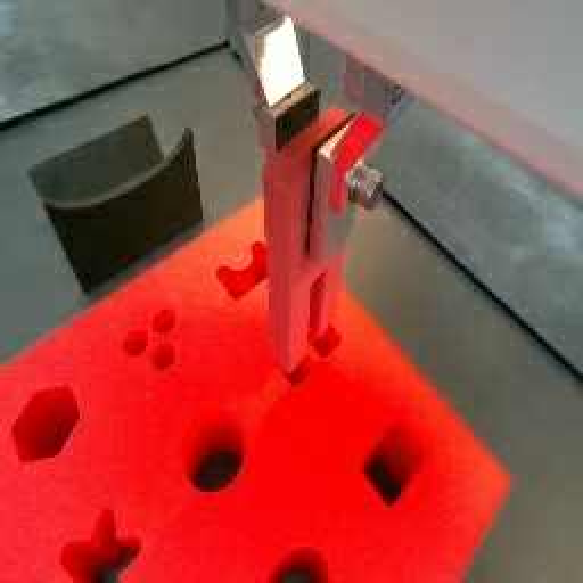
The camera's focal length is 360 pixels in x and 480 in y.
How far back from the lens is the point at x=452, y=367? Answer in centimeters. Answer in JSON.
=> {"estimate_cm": 29}
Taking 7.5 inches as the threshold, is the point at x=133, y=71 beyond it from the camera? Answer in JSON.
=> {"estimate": true}
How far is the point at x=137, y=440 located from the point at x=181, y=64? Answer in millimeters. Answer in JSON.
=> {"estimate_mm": 431}
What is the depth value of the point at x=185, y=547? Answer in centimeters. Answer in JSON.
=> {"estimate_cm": 17}
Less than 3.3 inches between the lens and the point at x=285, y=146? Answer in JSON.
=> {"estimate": false}
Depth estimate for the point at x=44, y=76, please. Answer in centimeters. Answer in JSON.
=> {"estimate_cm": 42}
